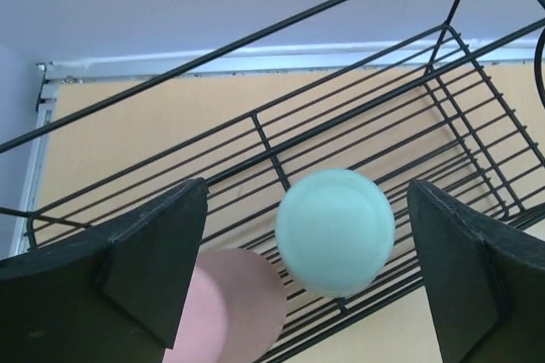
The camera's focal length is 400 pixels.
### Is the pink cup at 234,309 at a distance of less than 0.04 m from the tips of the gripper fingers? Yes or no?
no

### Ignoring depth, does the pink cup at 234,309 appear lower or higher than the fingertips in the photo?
lower

